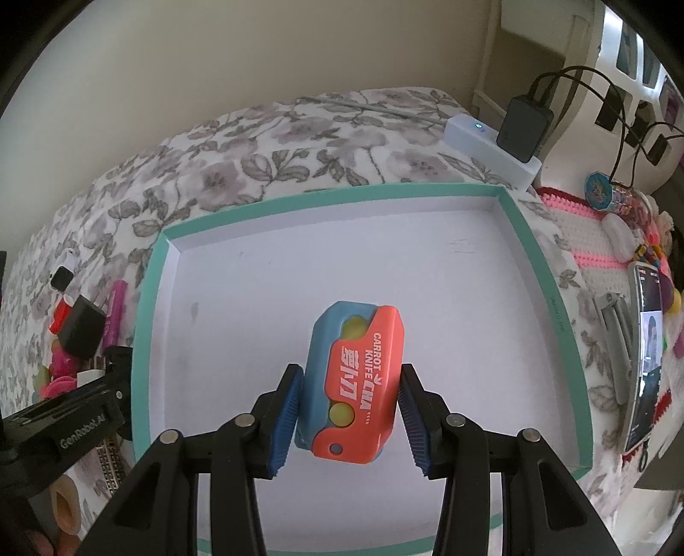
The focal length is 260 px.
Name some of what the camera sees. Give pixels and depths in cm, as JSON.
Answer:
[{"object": "tray", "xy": [148, 300], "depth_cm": 15.7}, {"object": "toy knife", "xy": [355, 383], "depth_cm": 10.4}]

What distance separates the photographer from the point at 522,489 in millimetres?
45

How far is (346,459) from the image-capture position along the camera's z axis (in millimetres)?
97

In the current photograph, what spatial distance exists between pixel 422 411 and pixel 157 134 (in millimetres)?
558

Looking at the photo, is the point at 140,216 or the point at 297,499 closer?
the point at 297,499

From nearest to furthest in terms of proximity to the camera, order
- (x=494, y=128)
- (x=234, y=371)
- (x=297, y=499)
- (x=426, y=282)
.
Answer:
(x=297, y=499), (x=234, y=371), (x=426, y=282), (x=494, y=128)

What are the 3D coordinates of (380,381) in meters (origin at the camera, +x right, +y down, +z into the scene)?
(0.014, 0.033, 0.104)

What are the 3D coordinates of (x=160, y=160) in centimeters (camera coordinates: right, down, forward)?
(-28.1, -21.3, 28.2)

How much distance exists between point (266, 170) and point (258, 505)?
28.4 centimetres

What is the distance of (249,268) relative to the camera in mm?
188

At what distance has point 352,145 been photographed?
248 millimetres

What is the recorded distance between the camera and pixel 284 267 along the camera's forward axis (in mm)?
187

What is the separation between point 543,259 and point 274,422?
0.20 m

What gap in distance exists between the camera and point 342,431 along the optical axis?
99 mm

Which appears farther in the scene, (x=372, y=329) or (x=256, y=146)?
(x=256, y=146)

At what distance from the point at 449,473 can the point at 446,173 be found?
0.832 ft

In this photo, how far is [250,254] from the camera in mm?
193

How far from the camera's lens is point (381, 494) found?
123 millimetres
